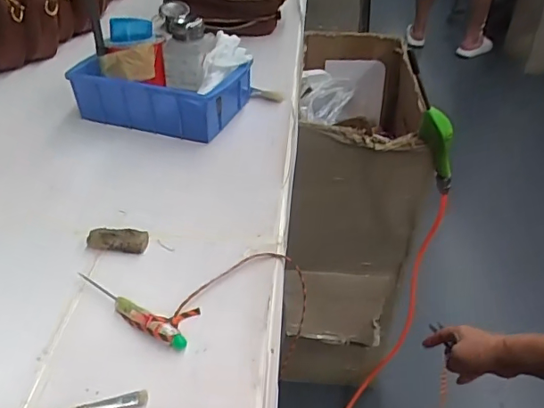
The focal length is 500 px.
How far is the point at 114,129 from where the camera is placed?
2.011ft

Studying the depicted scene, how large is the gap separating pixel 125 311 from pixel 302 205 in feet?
1.574

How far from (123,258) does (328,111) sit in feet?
2.315

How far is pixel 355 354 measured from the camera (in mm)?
1057

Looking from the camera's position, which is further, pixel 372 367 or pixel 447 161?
pixel 372 367

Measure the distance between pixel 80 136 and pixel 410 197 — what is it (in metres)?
0.519

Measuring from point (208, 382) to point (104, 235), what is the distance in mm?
174

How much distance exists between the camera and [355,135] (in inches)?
29.89

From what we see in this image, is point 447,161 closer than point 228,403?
No

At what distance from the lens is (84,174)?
0.582 metres

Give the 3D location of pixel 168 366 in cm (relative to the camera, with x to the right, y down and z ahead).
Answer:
(-7.2, 11.4, 34.8)

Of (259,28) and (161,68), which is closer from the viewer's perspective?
(161,68)

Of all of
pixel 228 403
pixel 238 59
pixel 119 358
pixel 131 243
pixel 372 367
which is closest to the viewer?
pixel 228 403

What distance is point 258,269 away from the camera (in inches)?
16.47

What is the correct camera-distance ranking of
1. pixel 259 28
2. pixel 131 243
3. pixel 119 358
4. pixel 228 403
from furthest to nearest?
1. pixel 259 28
2. pixel 131 243
3. pixel 119 358
4. pixel 228 403

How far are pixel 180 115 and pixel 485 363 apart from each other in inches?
19.26

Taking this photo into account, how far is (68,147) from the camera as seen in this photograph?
1.928 feet

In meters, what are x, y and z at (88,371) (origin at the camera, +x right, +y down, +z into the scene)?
(-0.128, 0.116, 0.346)

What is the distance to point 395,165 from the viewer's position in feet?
2.540

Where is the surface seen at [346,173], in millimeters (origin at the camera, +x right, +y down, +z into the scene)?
(116, -48, 778)

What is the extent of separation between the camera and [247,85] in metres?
0.656

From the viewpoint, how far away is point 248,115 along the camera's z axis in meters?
0.635

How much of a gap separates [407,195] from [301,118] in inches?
8.56
